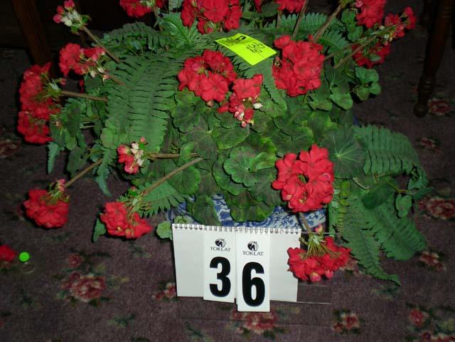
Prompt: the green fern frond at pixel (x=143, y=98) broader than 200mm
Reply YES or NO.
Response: NO

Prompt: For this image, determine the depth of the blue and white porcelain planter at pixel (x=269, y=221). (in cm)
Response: About 128.6cm

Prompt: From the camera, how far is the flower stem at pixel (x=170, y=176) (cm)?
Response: About 117.8cm

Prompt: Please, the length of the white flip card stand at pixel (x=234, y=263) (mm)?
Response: About 214mm

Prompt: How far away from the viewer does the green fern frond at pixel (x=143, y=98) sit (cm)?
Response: About 114.7cm

